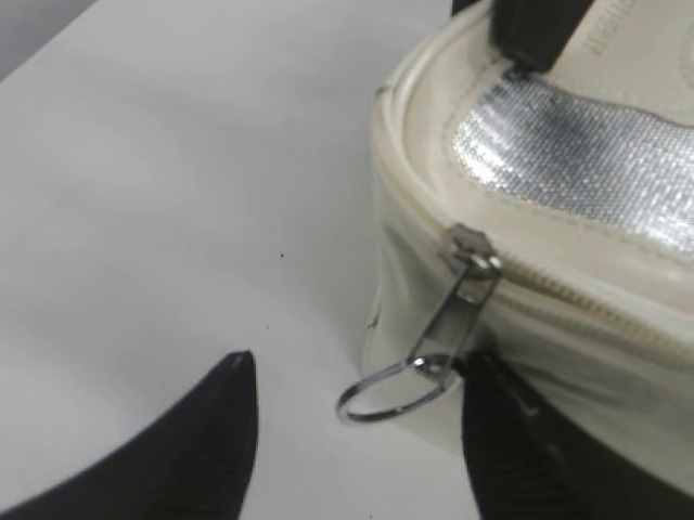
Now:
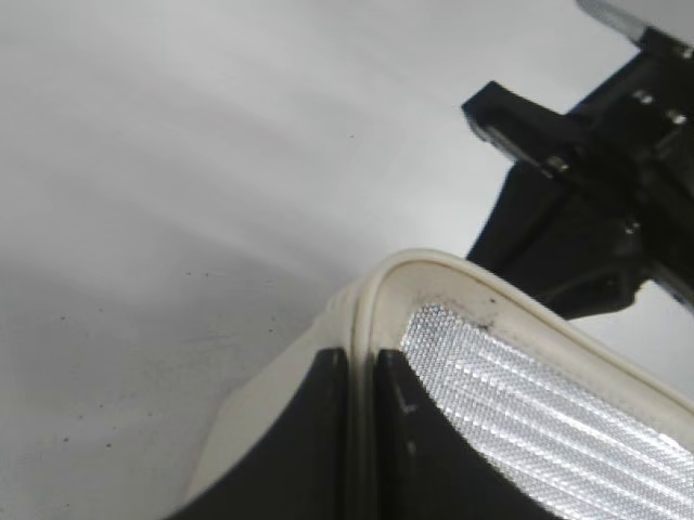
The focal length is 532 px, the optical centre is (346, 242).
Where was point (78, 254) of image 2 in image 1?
[334, 75]
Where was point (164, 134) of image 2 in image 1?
[390, 0]
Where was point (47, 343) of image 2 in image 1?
[316, 128]
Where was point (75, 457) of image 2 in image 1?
[339, 196]
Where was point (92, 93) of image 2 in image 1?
out of view
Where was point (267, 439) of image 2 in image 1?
on the gripper
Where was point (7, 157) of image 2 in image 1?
[285, 22]
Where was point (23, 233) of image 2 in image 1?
[297, 64]
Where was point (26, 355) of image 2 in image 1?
[303, 134]
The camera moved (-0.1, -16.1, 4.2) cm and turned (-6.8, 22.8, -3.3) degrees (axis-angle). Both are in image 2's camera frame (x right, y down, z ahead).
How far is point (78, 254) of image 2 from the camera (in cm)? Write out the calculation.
Match in image 1: (334, 75)
Lens distortion: small
Corrected for the turn = (334, 75) rotated by (6.8, -22.8, 3.3) degrees = (115, -25)
Shift in y = -25 - 254 = -279 px
Pixels from centre = -25 - 242 = -267 px
Depth = (focal length × move down - pixels from centre × move ahead) / shift = (532 × (-16.1) - (-267) × 4.2) / (-279) = (-8565.2 - (-1121.4)) / (-279) = -7443.8 / (-279) = 26.7 cm
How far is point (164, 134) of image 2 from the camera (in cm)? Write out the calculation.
Match in image 1: (390, 0)
Lens distortion: small
Corrected for the turn = (390, 0) rotated by (6.8, -22.8, 3.3) degrees = (186, -98)
Shift in y = -98 - 134 = -232 px
Pixels from centre = -98 - 242 = -340 px
Depth = (focal length × move down - pixels from centre × move ahead) / shift = (532 × (-16.1) - (-340) × 4.2) / (-232) = (-8565.2 - (-1428)) / (-232) = -7137.2 / (-232) = 30.8 cm
